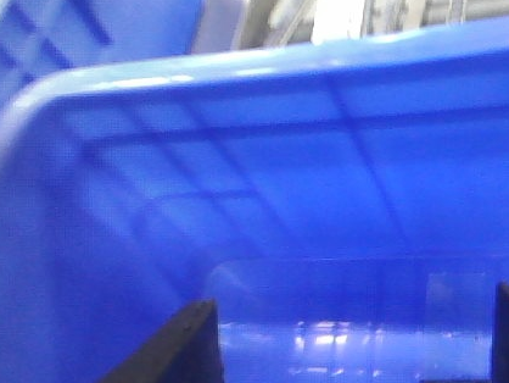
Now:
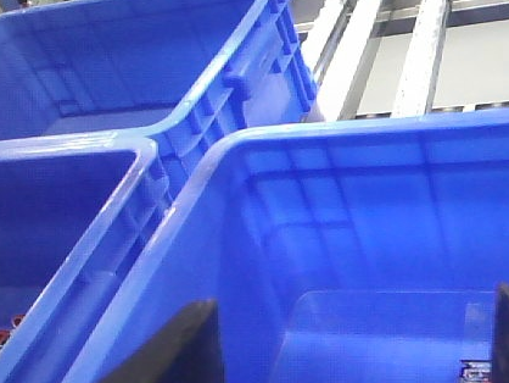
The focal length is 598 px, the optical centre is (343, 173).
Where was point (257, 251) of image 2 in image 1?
[124, 243]
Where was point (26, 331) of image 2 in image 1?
out of view
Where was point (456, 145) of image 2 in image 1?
[390, 91]
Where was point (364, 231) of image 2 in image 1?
[276, 199]
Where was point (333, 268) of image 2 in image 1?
[245, 239]
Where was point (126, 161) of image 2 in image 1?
out of view
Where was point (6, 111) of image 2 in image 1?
out of view
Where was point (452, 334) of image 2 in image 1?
[410, 321]
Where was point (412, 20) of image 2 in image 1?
out of view
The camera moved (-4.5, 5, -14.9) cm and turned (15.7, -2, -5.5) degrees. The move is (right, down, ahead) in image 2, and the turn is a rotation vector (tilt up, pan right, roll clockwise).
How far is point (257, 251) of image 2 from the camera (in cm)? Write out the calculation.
Match in image 1: (124, 243)
Lens distortion: small
With the camera's turn undone = (124, 243) rotated by (-15.7, 2, 5.5) degrees = (119, 394)
Shift in y = 394 - 251 = 143 px
Pixels from centre = 394 - 173 = 221 px
Depth = (focal length × move down - pixels from centre × move ahead) / shift = (598 × 5 - 221 × (-14.9)) / 143 = (2990 - (-3292.9)) / 143 = 6282.9 / 143 = 43.9 cm
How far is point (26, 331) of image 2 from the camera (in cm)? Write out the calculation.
Match in image 1: out of view, so can't triangulate
Depth by eye ≈ 32.3 cm
